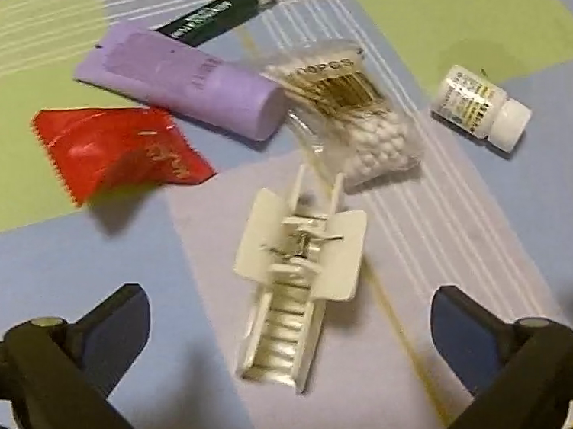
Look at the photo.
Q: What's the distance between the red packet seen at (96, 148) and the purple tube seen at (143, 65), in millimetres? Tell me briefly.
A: About 68 mm, straight-line.
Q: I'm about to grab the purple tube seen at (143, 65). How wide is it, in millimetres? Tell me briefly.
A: 32 mm, roughly.
